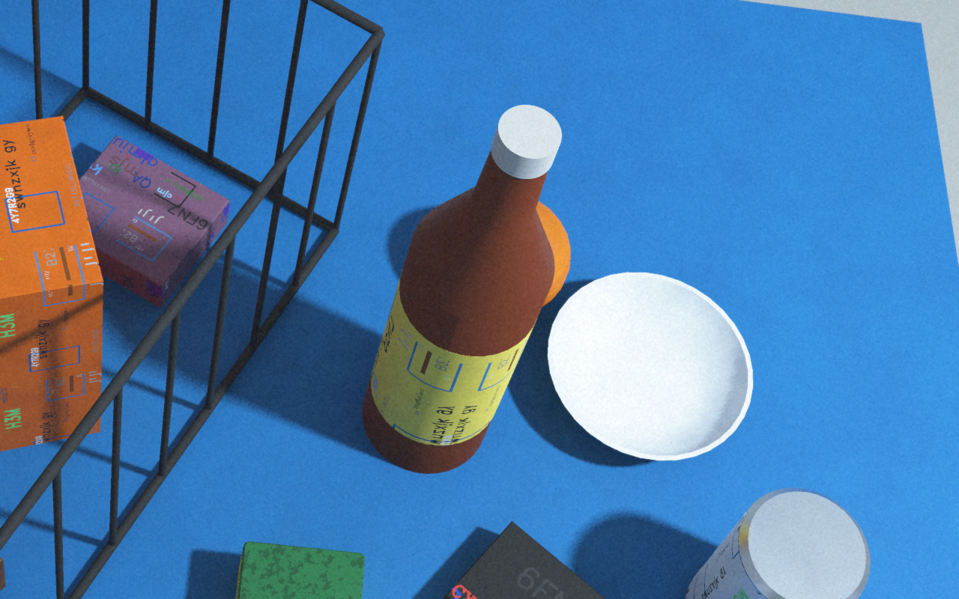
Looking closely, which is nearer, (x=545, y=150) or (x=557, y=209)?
(x=545, y=150)

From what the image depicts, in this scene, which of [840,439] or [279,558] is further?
[840,439]

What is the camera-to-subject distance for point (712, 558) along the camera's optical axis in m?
1.015

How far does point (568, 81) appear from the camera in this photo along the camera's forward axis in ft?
4.046

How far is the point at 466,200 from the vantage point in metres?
0.887

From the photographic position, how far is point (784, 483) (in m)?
1.110

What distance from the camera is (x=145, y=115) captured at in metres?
1.136

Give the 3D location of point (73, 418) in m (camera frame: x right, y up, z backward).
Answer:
(-0.228, -0.067, -1.016)

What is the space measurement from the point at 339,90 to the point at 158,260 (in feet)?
0.654

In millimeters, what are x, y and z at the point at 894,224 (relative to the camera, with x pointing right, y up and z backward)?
(282, 51, -1226)

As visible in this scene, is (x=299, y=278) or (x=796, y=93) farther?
(x=796, y=93)

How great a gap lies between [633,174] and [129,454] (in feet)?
1.270

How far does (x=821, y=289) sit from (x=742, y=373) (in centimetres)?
11.1

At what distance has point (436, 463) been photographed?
1.056m

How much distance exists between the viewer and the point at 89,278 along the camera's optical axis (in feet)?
2.923

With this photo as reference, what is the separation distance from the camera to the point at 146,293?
42.60 inches

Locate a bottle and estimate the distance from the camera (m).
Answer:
(465, 305), 0.904 m

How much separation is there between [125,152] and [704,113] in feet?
1.305
